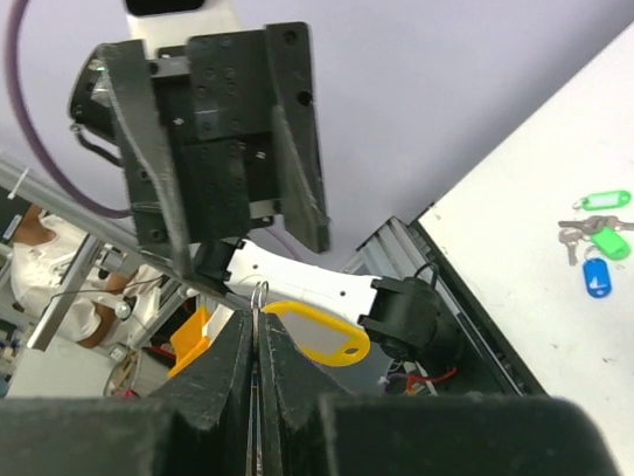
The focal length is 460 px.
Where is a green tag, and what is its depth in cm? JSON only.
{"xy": [607, 241], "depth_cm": 50.9}
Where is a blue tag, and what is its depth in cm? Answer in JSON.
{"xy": [594, 268], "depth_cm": 50.6}
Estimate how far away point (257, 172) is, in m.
0.241
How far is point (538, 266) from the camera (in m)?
0.561
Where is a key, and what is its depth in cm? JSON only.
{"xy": [571, 236], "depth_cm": 54.5}
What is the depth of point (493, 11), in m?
0.634
